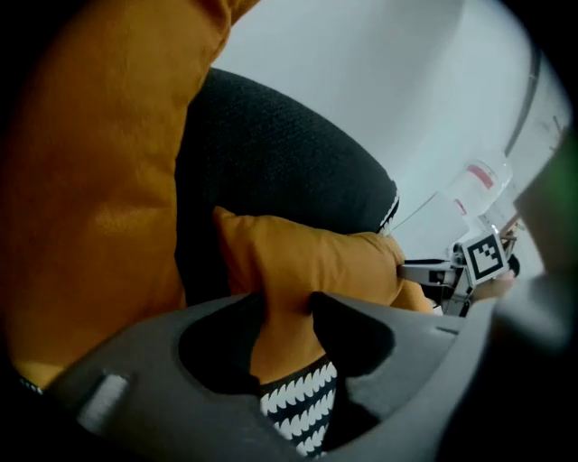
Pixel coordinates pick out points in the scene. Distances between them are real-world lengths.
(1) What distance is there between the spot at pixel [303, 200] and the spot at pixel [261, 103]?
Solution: Roughly 0.12 m
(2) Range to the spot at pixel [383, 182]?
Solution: Roughly 0.24 m
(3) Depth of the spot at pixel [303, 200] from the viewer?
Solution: Roughly 0.17 m
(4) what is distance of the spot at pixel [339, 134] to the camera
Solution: Roughly 0.15 m
